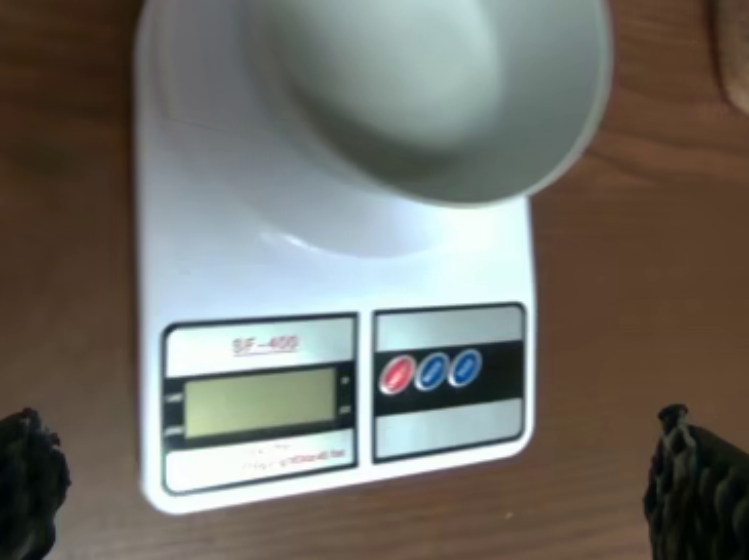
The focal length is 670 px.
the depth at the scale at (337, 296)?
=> 23.5 centimetres
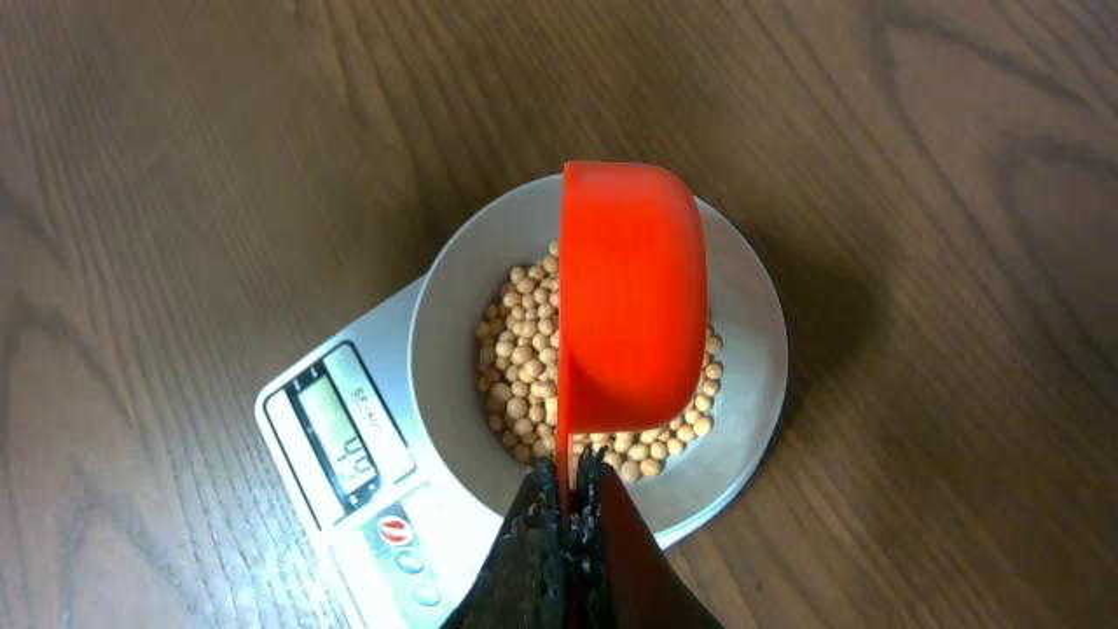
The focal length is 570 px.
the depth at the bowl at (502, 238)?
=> 20.6 centimetres
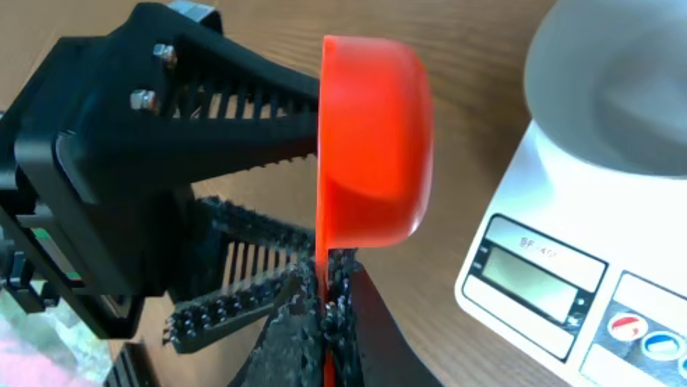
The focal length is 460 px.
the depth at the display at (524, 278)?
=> 25.2 centimetres
